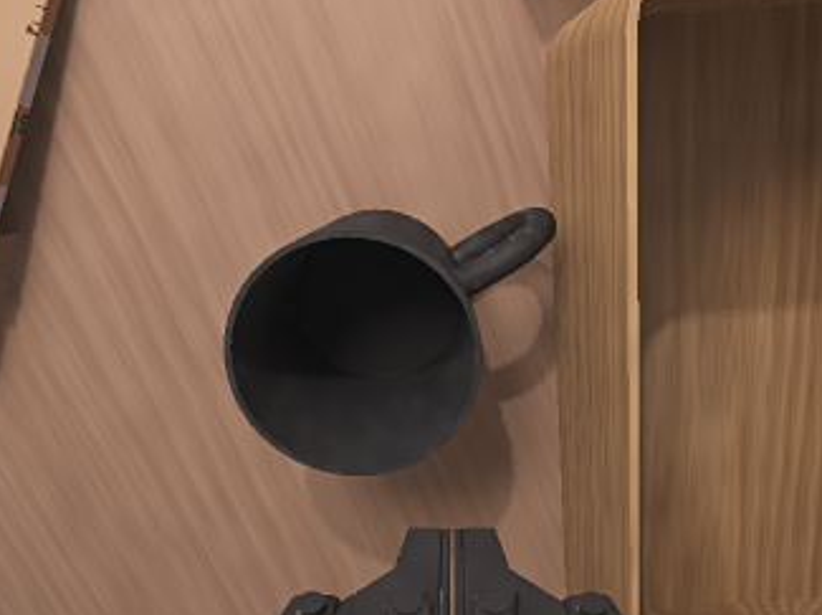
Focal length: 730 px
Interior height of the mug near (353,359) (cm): 8 cm
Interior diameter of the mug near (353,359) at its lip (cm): 7 cm
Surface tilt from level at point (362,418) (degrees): 87°
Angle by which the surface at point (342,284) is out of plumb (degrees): 90°
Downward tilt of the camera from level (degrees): 75°
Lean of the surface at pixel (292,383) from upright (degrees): 3°
